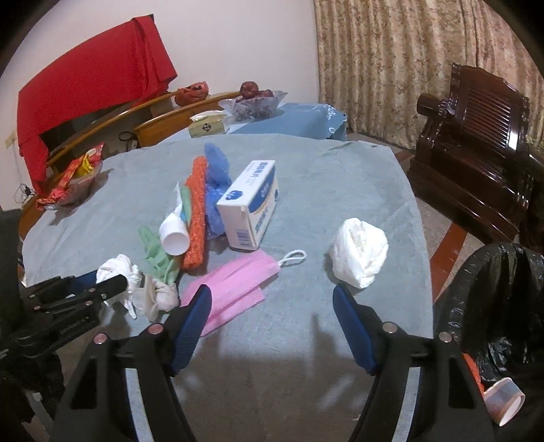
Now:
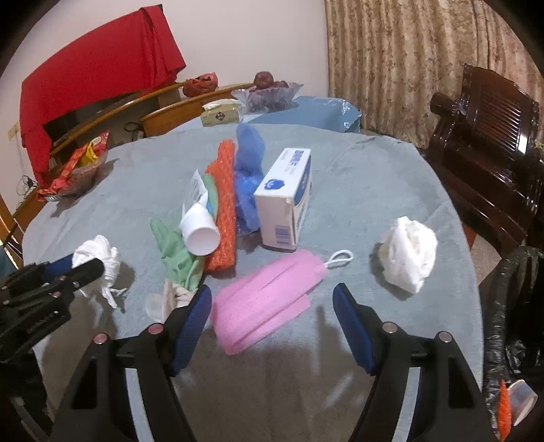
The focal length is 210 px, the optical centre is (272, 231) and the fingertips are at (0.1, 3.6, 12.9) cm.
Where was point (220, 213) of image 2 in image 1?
[192, 220]
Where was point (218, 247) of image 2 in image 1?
[188, 248]
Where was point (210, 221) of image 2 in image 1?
[182, 227]
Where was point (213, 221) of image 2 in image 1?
[185, 227]
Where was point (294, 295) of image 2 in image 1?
[247, 287]
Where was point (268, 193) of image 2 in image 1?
[227, 203]
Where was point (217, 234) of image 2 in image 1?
[187, 238]
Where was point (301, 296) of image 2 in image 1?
[255, 289]
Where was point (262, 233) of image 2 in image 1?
[228, 236]
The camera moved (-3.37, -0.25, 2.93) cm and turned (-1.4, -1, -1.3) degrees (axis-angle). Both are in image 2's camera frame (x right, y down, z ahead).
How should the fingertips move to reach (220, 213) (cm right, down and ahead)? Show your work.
Same point in image 1: (192, 220)
Lens distortion: too large to triangulate
Depth by eye ≈ 17.2 cm
Right of the camera = (x − centre x) × depth ÷ focal length = (220 − 272) × 17.2 ÷ 210 = -4.3 cm
Down from the camera = (y − centre y) × depth ÷ focal length = (213 − 231) × 17.2 ÷ 210 = -1.5 cm
From the fingertips = (right, down, depth) − fingertips = (-4.3, -1.5, 17.2) − (0.1, 3.6, 12.9) = (-4.4, -5.1, 4.3) cm
Between the fingers? no
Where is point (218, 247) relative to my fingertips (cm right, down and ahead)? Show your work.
Same point in image 1: (188, 248)
Lens distortion: too large to triangulate
Depth by eye ≈ 15.9 cm
Right of the camera = (x − centre x) × depth ÷ focal length = (218 − 272) × 15.9 ÷ 210 = -4.1 cm
Down from the camera = (y − centre y) × depth ÷ focal length = (247 − 231) × 15.9 ÷ 210 = 1.2 cm
From the fingertips = (right, down, depth) − fingertips = (-4.1, 1.2, 15.9) − (0.1, 3.6, 12.9) = (-4.2, -2.4, 3.0) cm
Between the fingers? no
